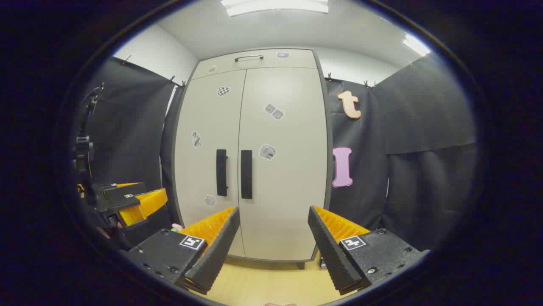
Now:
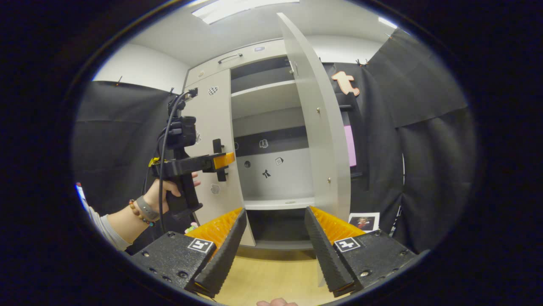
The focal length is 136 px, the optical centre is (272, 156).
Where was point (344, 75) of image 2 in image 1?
[349, 95]
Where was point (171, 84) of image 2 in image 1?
[176, 73]
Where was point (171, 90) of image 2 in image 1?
[172, 78]
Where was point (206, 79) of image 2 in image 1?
[217, 75]
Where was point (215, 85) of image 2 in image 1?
[227, 85]
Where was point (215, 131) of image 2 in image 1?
[220, 135]
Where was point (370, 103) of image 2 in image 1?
[368, 127]
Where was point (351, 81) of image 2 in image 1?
[355, 103]
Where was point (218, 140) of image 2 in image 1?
[223, 150]
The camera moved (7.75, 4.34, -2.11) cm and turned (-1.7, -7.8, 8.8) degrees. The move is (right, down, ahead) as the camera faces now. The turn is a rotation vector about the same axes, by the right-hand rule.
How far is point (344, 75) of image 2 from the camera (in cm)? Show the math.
Same point in image 1: (349, 95)
Lens distortion: too large to triangulate
Estimated depth ≈ 79.6 cm
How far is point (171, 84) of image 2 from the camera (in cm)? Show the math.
Same point in image 1: (176, 73)
Lens distortion: too large to triangulate
Estimated depth ≈ 90.4 cm
